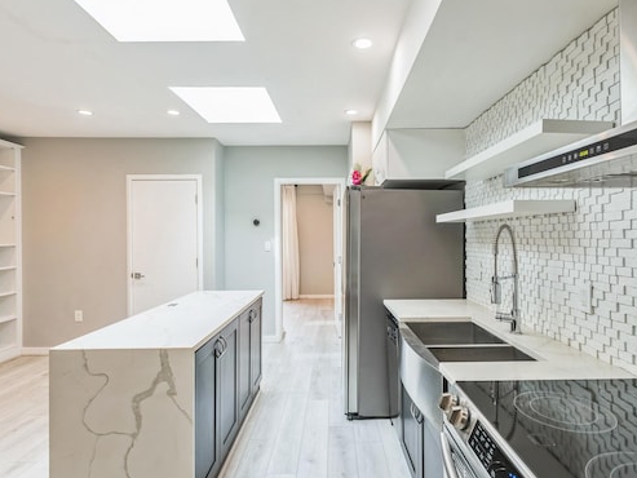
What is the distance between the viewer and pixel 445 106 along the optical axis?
8.17 ft

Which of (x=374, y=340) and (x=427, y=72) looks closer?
(x=427, y=72)

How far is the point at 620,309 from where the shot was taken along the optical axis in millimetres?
1341

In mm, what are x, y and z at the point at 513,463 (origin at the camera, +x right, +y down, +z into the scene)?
(407, 466, 810)

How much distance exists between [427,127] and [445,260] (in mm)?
999

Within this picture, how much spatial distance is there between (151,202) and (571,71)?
437 centimetres

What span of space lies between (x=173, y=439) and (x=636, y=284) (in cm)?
189

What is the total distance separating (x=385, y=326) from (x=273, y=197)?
2.71 metres

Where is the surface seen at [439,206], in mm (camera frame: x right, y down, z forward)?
(886, -240, 2863)

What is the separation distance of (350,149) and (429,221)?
1.80 meters

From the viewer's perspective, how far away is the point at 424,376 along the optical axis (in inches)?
64.4

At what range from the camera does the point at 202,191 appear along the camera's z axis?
4772mm

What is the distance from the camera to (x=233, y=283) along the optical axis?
511cm

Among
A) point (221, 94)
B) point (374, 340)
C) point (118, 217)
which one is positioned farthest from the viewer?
point (118, 217)

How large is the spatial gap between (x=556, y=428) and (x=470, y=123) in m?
2.36

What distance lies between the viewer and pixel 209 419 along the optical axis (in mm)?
2017

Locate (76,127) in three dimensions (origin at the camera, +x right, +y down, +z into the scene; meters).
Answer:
(-2.53, -1.18, 4.38)

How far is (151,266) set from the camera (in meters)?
4.82

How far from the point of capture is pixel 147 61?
2720 mm

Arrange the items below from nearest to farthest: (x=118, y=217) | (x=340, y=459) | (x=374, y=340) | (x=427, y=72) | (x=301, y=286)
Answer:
(x=427, y=72), (x=340, y=459), (x=374, y=340), (x=118, y=217), (x=301, y=286)

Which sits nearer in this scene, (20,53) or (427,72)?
(427,72)

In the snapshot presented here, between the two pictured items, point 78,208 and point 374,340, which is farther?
point 78,208

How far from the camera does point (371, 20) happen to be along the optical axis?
7.02ft
